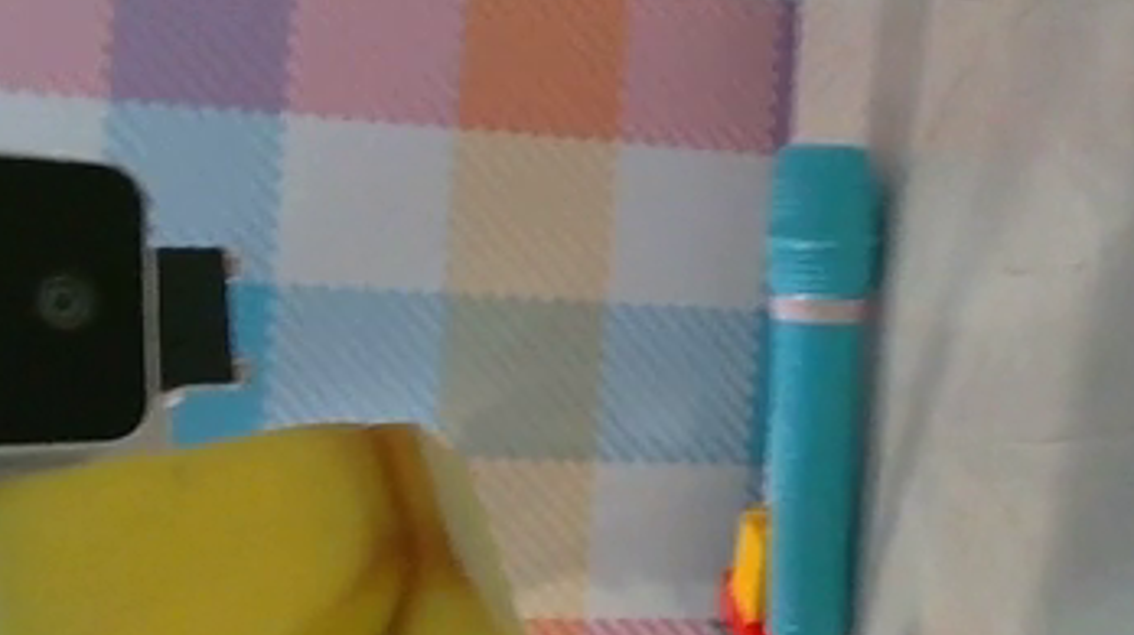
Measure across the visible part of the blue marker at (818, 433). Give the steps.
True span ~ 3.8 cm
Opposite edges: (767, 432), (861, 434)
Apparent span = sqrt((861 - 767)**2 + (434 - 432)**2) = 94 px
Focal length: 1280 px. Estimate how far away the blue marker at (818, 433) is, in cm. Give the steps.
Depth = focal length * true span / apparent span = 1280 * 3.8 / 94 = 51.7 cm
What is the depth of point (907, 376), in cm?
48.3
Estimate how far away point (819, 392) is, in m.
0.507
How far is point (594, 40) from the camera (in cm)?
68.7
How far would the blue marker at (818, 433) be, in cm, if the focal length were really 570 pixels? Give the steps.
Depth = focal length * true span / apparent span = 570 * 3.8 / 94 = 23.0 cm
